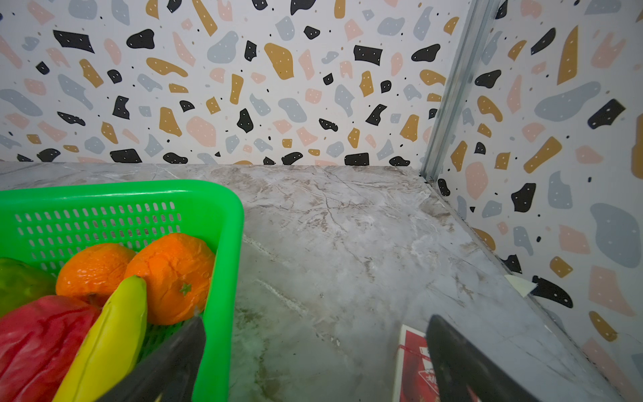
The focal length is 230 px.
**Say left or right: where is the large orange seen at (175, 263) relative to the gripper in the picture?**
left

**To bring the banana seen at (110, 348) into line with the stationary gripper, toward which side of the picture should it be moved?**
right

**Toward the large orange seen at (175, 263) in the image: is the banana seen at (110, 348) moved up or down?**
up

